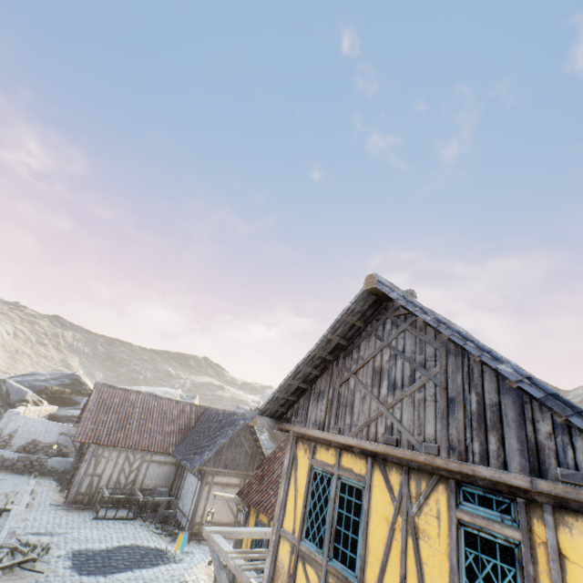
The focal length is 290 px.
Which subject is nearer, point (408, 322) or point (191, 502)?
point (408, 322)

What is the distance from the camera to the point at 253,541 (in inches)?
436

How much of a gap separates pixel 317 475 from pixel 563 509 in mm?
3993

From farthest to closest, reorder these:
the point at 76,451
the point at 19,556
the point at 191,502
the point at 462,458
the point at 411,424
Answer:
the point at 76,451 > the point at 191,502 > the point at 19,556 > the point at 411,424 > the point at 462,458

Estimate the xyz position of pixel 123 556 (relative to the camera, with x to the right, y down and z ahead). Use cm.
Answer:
(-676, 1065, 1173)

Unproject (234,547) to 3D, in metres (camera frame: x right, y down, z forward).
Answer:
(-2.27, 10.21, 11.61)

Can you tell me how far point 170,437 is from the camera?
19094 millimetres

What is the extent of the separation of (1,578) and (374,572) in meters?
12.2

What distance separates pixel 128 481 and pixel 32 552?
6.71 metres

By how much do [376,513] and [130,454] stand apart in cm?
1755

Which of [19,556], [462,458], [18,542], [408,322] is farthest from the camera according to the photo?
[18,542]

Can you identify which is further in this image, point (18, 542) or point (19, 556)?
point (18, 542)

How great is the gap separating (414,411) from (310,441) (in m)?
2.84

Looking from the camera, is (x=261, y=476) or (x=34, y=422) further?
(x=34, y=422)

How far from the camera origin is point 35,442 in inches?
773

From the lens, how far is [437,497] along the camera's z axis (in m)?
4.14

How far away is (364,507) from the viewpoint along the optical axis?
489cm

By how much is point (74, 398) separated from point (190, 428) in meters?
21.3

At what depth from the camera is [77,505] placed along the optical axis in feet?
50.0

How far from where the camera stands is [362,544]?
4.69m

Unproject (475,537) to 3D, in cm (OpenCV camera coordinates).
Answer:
(230, 308, 365)

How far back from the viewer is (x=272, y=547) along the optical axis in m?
6.22

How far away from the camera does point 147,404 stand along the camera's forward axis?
66.0 ft
